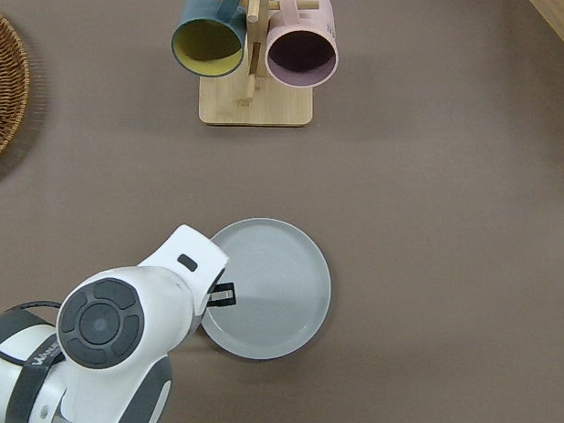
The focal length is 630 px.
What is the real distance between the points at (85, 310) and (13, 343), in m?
0.097
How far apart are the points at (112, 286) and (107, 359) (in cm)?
5.6
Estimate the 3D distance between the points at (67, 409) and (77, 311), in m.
0.086
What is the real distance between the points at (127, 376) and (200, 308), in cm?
13.9
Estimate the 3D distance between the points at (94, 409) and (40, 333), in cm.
9.5
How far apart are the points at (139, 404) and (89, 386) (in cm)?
5.0
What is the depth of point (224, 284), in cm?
75.8
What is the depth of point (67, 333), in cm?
49.6
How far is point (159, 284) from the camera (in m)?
0.547
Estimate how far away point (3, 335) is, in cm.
54.8
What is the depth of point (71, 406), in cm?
51.2
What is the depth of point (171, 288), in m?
0.573
